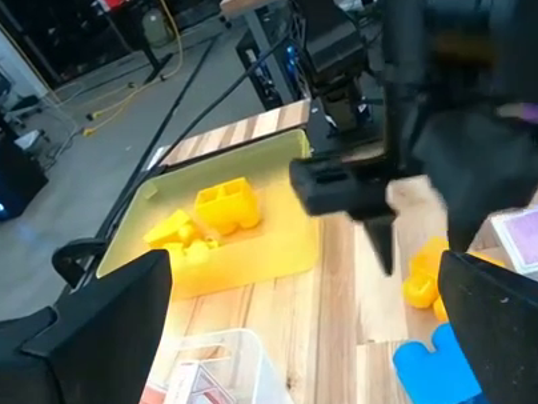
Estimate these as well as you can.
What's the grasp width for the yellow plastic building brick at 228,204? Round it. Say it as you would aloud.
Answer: eight centimetres
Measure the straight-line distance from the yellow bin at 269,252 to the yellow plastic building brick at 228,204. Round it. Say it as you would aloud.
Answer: eleven centimetres
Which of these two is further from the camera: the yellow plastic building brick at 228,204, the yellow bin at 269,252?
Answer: the yellow plastic building brick
